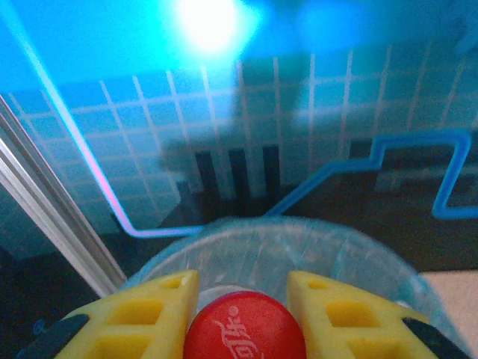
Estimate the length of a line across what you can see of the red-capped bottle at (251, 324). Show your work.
Physical size ~ 2.7 cm
Endpoints: (191, 324), (297, 324)
Apparent size = 297 - 191 = 106 px
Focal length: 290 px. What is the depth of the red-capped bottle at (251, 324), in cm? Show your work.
Depth = focal length * physical size / apparent size = 290 * 2.7 / 106 = 7.4 cm
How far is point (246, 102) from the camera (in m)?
0.33
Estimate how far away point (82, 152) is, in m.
0.37
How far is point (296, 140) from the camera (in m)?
0.35
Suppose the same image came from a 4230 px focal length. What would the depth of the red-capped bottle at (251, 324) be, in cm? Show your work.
Depth = focal length * physical size / apparent size = 4230 * 2.7 / 106 = 107.7 cm
